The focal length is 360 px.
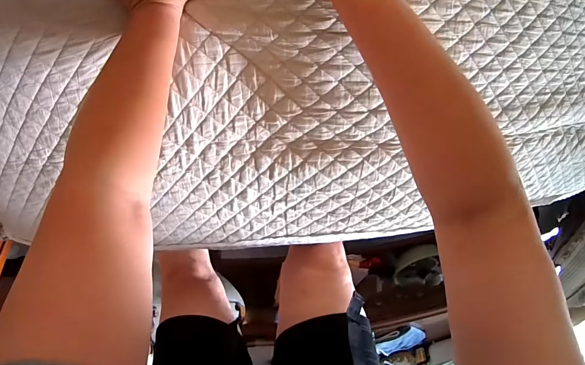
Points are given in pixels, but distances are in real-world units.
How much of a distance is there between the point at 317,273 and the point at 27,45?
0.580 metres

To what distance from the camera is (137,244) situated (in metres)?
0.225

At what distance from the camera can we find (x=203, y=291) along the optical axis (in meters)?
0.685

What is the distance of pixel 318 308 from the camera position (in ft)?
2.009

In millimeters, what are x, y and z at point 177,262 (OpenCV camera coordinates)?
(-241, 178, 732)

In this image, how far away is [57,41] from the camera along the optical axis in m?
0.313

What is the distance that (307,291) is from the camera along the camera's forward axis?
0.615 meters

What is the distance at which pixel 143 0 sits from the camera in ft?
1.068

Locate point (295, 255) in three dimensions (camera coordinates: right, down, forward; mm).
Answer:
(8, 148, 715)

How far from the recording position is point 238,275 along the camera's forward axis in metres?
1.362

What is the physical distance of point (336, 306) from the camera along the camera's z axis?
0.618m

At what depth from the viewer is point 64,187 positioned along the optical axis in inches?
7.94

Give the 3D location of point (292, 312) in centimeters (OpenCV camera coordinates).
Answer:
(0.6, 23.5, 61.9)
